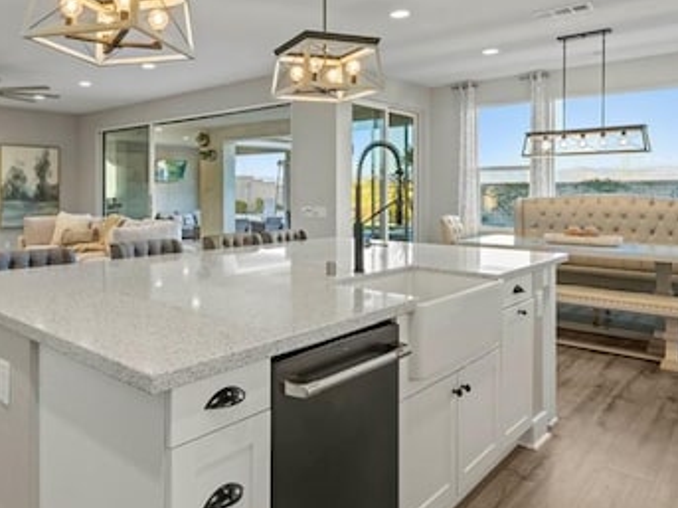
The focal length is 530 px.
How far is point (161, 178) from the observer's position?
784 centimetres

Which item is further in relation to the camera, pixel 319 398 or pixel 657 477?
pixel 657 477

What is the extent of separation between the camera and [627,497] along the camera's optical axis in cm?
262

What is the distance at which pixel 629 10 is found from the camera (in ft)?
14.2

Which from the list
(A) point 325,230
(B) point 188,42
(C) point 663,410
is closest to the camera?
(B) point 188,42

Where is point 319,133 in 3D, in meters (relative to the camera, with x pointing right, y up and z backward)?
(-0.25, 1.36, -5.84)

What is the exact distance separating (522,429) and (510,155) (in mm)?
4866

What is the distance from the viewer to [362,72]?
3100 mm

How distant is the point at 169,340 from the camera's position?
123 cm

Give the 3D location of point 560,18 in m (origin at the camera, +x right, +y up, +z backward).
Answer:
(1.73, 1.91, -4.45)

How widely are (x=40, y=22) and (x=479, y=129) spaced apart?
620 cm

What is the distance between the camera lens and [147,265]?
2507 millimetres

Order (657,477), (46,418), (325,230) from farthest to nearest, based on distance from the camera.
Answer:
1. (325,230)
2. (657,477)
3. (46,418)

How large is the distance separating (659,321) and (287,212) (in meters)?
3.89

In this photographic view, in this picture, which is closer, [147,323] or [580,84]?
[147,323]

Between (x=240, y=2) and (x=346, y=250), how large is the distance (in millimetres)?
1941

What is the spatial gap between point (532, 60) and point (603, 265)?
7.32ft

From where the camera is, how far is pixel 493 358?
2.45 m

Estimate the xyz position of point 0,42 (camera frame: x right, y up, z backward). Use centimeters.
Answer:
(-311, 194, -423)

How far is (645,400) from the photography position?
3.80m

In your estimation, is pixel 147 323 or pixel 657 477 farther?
pixel 657 477

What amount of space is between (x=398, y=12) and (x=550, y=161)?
3.39m

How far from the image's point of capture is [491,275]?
2454mm
